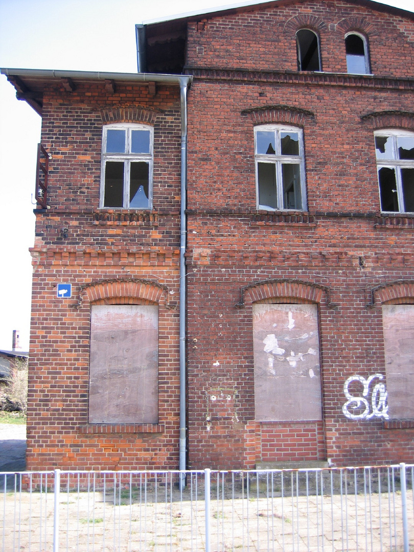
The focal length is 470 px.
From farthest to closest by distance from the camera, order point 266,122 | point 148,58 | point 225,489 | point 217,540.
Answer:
point 148,58
point 266,122
point 225,489
point 217,540

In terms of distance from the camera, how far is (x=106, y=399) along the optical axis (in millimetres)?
8445

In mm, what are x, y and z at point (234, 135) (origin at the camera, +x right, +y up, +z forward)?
(542, 2779, 9344)

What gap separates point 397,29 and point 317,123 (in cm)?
308

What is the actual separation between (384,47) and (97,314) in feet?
27.0

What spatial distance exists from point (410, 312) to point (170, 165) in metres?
5.46

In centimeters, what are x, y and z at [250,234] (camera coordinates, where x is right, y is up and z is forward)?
(83, 78, 900)

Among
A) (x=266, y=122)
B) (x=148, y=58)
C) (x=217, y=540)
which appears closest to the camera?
(x=217, y=540)

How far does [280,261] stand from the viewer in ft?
29.4

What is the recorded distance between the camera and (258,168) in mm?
9555

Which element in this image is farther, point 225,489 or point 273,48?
point 273,48

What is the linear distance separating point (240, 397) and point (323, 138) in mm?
5357

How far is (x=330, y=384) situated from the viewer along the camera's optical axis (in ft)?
28.3

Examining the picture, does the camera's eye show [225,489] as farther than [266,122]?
No

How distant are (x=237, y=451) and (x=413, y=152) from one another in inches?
276

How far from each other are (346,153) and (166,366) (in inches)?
217

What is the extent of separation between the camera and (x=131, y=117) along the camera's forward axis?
9336 mm

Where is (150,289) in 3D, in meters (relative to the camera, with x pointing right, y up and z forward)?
(-1.05, -0.24, 8.68)

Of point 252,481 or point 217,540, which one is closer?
point 217,540

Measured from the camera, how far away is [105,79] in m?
8.97

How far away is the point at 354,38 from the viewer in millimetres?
10375

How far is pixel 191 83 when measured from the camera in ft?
31.1

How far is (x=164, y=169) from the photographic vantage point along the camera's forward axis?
919 cm
